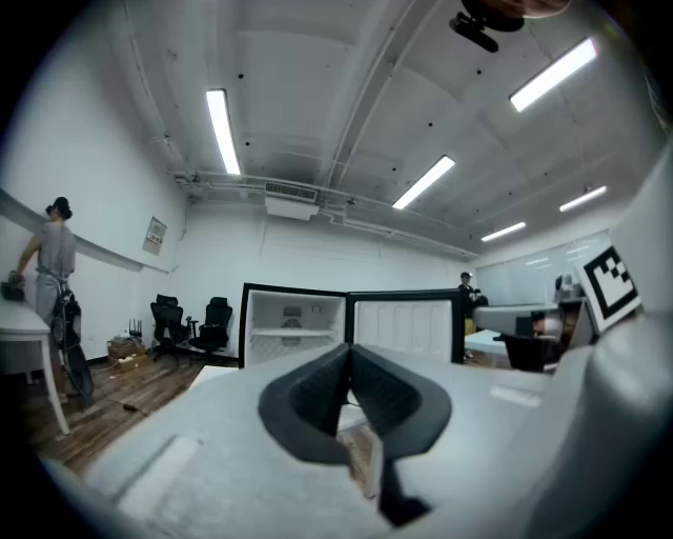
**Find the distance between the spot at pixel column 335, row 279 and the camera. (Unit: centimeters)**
325.0 cm

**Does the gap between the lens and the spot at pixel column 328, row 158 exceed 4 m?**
No

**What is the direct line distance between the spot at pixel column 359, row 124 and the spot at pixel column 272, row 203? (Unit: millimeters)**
1842 mm

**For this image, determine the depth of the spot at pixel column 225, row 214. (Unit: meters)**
2.723 m

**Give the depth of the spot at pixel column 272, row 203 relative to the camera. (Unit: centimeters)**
254.3 cm

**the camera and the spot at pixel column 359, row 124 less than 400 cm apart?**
Yes

